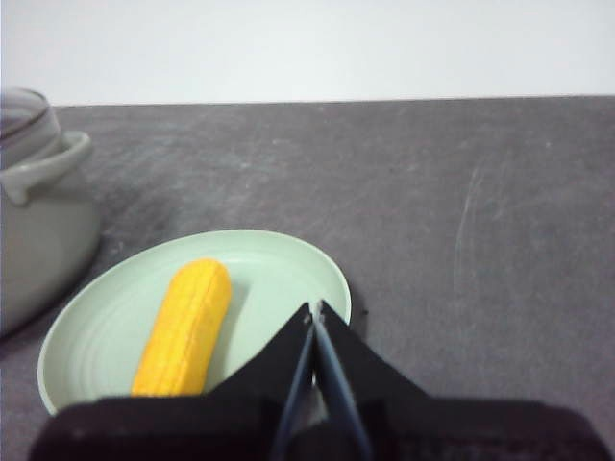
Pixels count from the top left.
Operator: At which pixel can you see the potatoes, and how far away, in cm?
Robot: The camera can't see the potatoes from here.
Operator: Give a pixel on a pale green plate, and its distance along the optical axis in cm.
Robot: (279, 264), 35 cm
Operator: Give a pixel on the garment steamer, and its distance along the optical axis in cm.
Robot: This photo doesn't show any garment steamer.
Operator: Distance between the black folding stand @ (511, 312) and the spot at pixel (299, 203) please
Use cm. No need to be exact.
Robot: No black folding stand in view, so I can't say.
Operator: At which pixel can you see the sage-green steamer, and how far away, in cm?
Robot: (33, 230), 30 cm
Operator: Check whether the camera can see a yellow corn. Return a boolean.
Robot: true
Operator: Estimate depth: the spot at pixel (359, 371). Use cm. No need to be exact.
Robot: 9 cm
